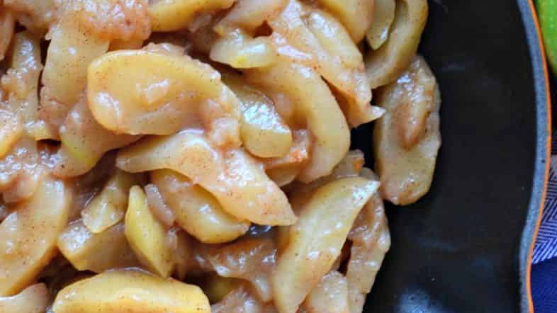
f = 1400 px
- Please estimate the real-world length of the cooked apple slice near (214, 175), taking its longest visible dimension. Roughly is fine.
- 5 cm
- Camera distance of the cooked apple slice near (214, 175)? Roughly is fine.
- 39 cm
